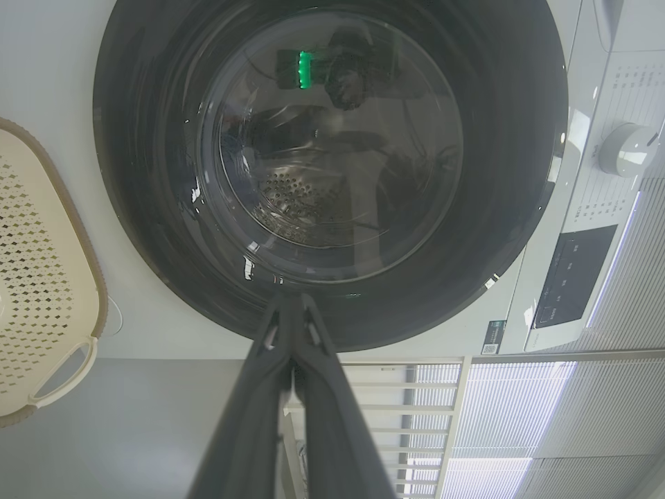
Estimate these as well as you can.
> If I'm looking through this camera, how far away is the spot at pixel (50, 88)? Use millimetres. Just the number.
326
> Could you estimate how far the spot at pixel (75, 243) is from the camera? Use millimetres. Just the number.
403
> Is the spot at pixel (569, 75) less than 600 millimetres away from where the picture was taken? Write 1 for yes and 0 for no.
1
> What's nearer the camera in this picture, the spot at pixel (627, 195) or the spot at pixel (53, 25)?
spot at pixel (53, 25)
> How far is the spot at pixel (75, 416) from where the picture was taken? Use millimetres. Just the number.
525
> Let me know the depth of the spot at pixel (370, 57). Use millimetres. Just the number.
330
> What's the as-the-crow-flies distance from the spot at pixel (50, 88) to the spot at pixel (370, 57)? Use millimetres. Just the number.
343
